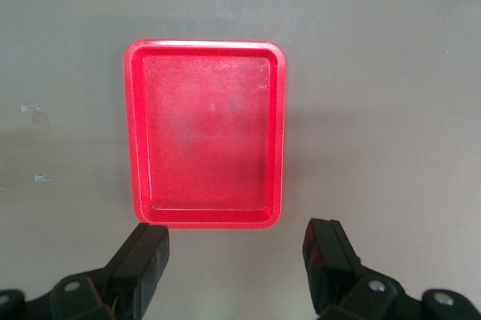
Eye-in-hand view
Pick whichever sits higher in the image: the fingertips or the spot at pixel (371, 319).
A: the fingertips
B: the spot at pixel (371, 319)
A
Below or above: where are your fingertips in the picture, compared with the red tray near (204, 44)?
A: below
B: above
A
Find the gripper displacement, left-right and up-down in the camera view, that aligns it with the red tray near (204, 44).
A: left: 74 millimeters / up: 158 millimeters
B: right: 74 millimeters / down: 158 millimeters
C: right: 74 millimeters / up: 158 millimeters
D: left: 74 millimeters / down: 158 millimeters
A
